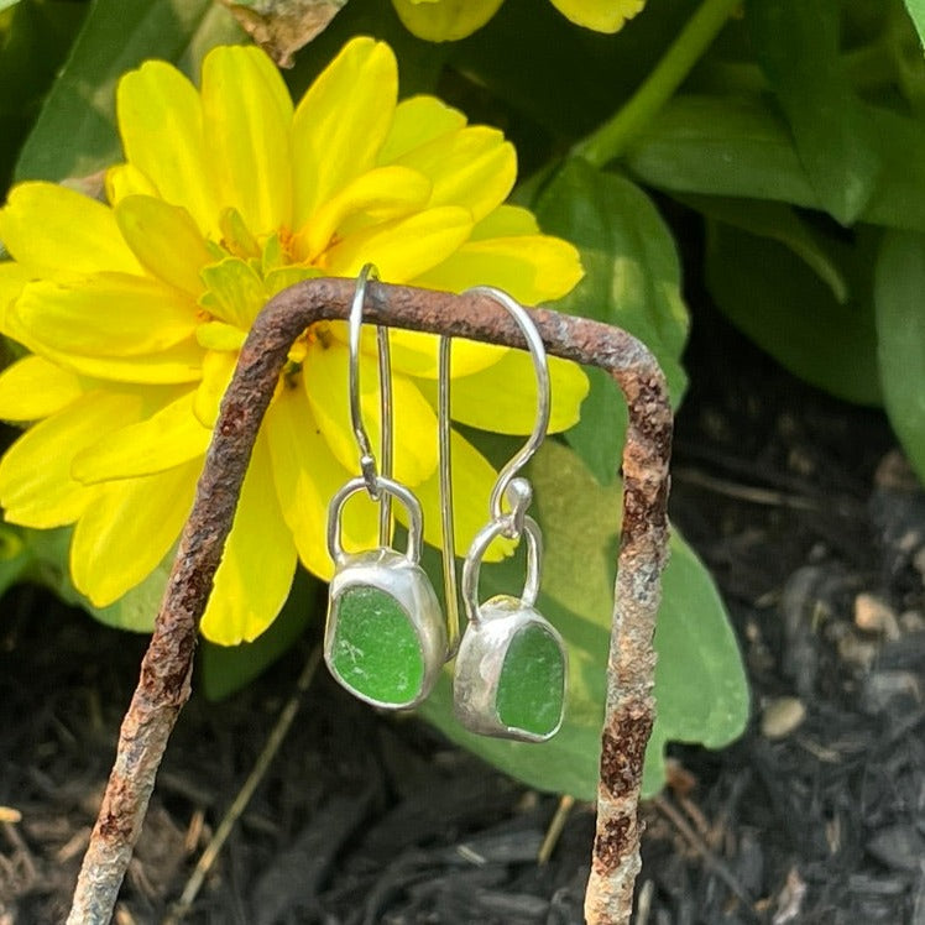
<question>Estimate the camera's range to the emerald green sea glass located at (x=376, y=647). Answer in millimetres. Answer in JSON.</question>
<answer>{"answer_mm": 161}</answer>
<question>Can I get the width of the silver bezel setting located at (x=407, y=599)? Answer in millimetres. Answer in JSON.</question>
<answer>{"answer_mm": 10}</answer>
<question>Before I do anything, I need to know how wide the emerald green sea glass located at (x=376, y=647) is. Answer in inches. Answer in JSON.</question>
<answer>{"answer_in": 0.3}</answer>
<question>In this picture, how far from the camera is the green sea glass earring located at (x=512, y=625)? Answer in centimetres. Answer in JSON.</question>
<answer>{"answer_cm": 15.7}</answer>
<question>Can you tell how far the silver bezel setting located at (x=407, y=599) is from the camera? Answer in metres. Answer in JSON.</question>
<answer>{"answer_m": 0.157}</answer>
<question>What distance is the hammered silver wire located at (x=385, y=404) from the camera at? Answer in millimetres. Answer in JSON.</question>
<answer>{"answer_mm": 164}</answer>
